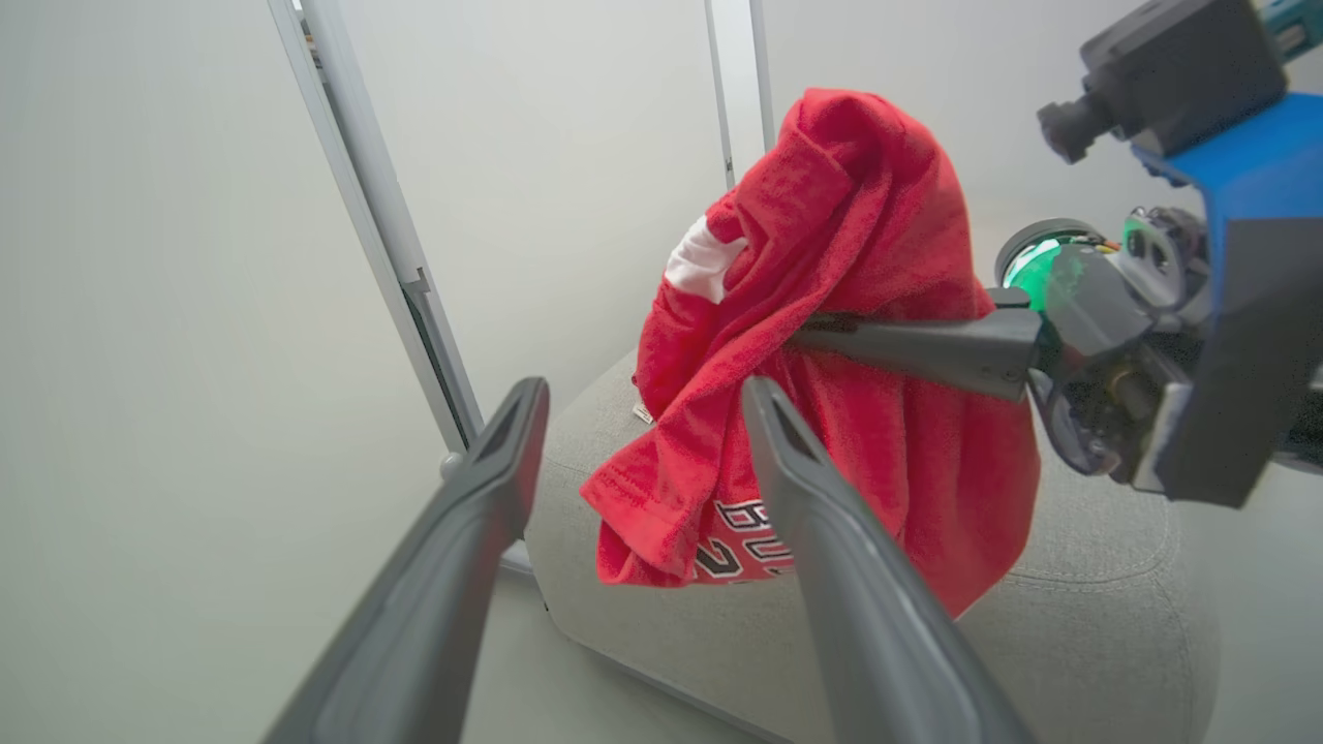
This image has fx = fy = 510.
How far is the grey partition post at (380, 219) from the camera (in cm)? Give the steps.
Actual size: about 6.7 cm
Endpoints: (356, 229), (407, 210)
Size in the image = sqrt((407 - 356)^2 + (229 - 210)^2) = 54 px
Distance from the camera = focal length * actual size / size in the image = 510 * 6.7 / 54 = 63.3 cm
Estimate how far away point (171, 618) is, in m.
0.46
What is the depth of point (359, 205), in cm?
60.3
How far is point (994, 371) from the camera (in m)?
0.15
